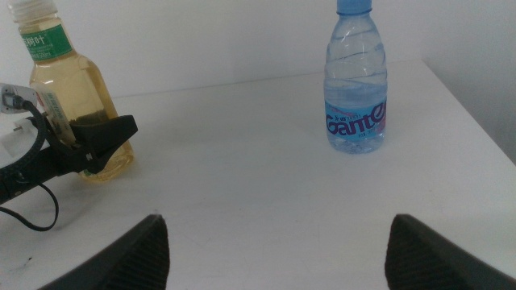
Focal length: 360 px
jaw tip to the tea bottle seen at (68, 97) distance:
333 mm
